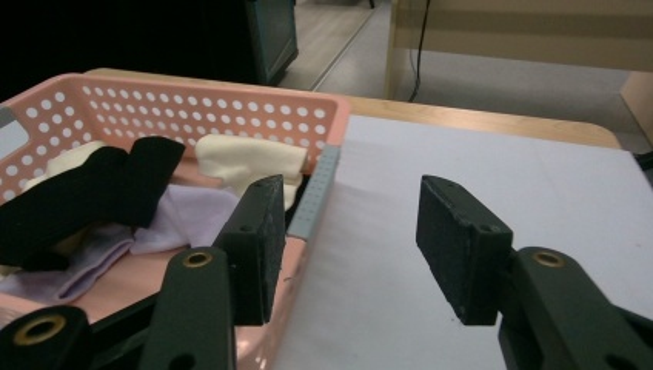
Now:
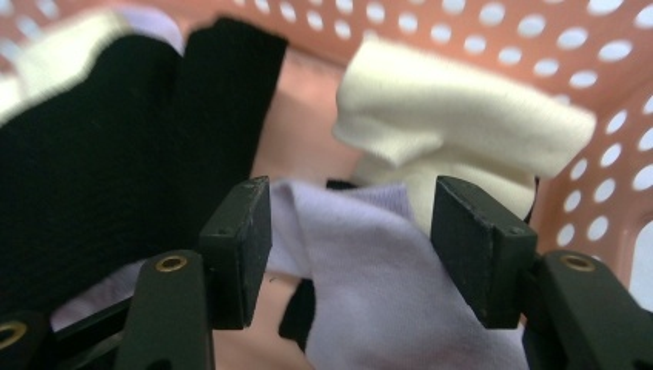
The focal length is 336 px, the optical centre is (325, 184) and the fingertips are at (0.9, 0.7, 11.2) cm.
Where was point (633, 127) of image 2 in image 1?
[325, 155]
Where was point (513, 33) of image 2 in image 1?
[270, 128]
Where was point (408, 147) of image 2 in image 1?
[231, 172]
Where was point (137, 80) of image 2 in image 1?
[108, 161]
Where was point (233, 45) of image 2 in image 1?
[154, 144]
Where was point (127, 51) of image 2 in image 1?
[105, 151]
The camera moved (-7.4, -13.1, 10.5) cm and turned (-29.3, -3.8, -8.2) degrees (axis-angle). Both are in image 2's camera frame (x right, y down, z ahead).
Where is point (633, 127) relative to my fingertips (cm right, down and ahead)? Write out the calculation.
Same point in image 1: (325, 155)
Lens distortion: small
Corrected for the turn = (325, 155) rotated by (29.3, 3.8, 8.2) degrees = (369, -42)
Disparity in x = 369 − 633 = -264 px
Pixels from centre = 369 − 325 = 44 px
Depth = (focal length × move right − pixels from centre × move ahead) ÷ disparity = (336 × (-7.4) − 44 × 10.5) ÷ (-264) = (-2486.4 − 462) ÷ (-264) = -2948.4 ÷ (-264) = 11.2 cm
Right of the camera = (x − centre x) × depth ÷ focal length = (633 − 325) × 11.2 ÷ 336 = 10.3 cm
Down from the camera = (y − centre y) × depth ÷ focal length = (127 − 184) × 11.2 ÷ 336 = -1.9 cm
Offset = (right, down, depth) − fingertips = (10.3, -1.9, 11.2) − (0.9, 0.7, 11.2) = (9.4, -2.6, 0.0) cm
Is that point where the fingertips would close? no
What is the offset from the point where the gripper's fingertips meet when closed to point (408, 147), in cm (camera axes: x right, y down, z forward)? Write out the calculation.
Same point in image 1: (231, 172)
Lens distortion: small
Corrected for the turn = (231, 172) rotated by (29.3, 3.8, 8.2) degrees = (257, -33)
Disparity in y = -33 − 147 = -180 px
Pixels from centre = -33 − 184 = -217 px
Depth = (focal length × move down − pixels from centre × move ahead) ÷ disparity = (336 × (-13.1) − (-217) × 10.5) ÷ (-180) = (-4401.6 − (-2278.5)) ÷ (-180) = -2123.1 ÷ (-180) = 11.8 cm
Right of the camera = (x − centre x) × depth ÷ focal length = (408 − 325) × 11.8 ÷ 336 = 2.9 cm
Down from the camera = (y − centre y) × depth ÷ focal length = (147 − 184) × 11.8 ÷ 336 = -1.3 cm
Offset = (right, down, depth) − fingertips = (2.9, -1.3, 11.8) − (0.9, 0.7, 11.2) = (2.0, -2.0, 0.6) cm
Is that point where the fingertips would close? maybe
